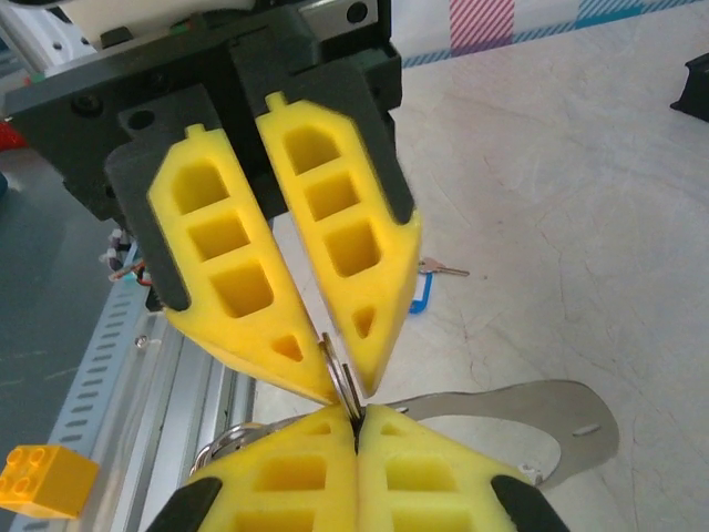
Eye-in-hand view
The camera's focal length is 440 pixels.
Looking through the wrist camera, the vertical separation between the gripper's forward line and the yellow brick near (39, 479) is 5.7 inches down.
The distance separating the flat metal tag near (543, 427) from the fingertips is 7.8 inches.
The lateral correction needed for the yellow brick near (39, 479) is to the left.
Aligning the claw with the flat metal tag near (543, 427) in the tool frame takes 4.3 inches right and 4.7 inches down.
